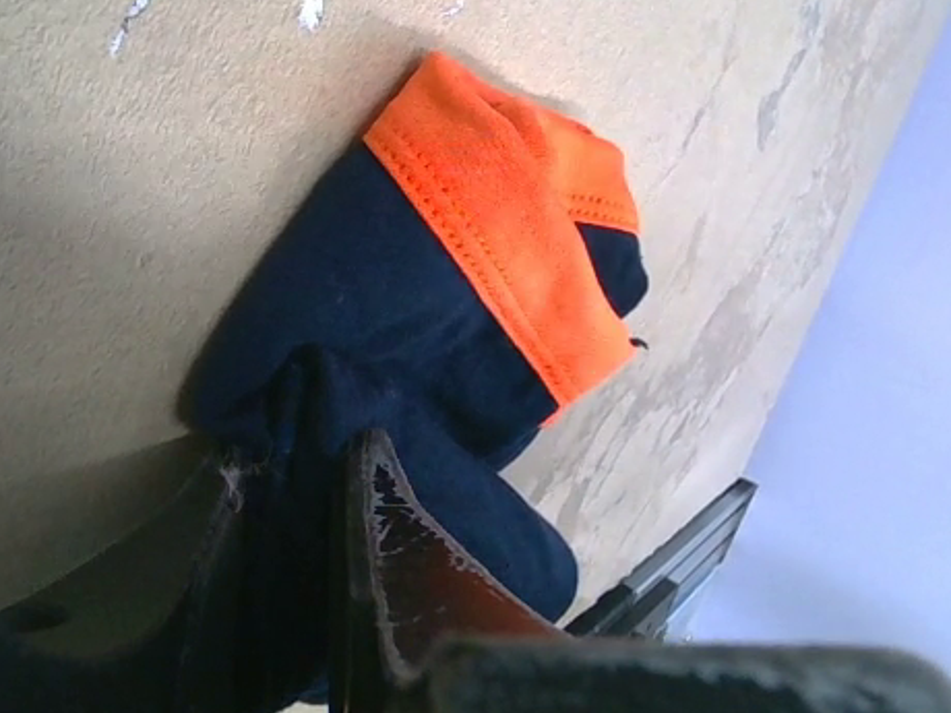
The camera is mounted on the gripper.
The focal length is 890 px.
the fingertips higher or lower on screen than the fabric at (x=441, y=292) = lower
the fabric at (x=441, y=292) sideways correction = 0.9in to the right
